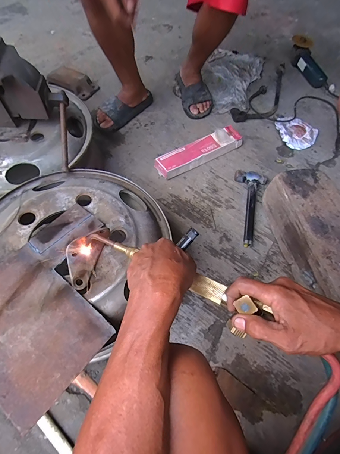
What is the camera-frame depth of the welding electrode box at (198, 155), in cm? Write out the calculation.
Opposite edges: (157, 172), (239, 133)
True size across the line of sight ≈ 32.6 cm
Apparent size = √((239 − 157)² + (172 − 133)²) = 91 px
Focal length ≈ 250 px
Distance from the camera = focal length × true size ÷ apparent size = 250 × 32.6 ÷ 91 = 89.6 cm
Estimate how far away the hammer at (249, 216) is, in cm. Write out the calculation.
Opposite edges: (260, 174), (244, 246)
True size across the line of sight ≈ 23.7 cm
Apparent size = √((260 − 244)² + (246 − 174)²) = 74 px
Distance from the camera = focal length × true size ÷ apparent size = 250 × 23.7 ÷ 74 = 80.1 cm
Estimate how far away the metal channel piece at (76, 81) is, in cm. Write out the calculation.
Opposite edges: (51, 71), (94, 93)
True size across the line of sight ≈ 21.0 cm
Apparent size = √((94 − 51)² + (93 − 71)²) = 48 px
Distance from the camera = focal length × true size ÷ apparent size = 250 × 21.0 ÷ 48 = 109.4 cm
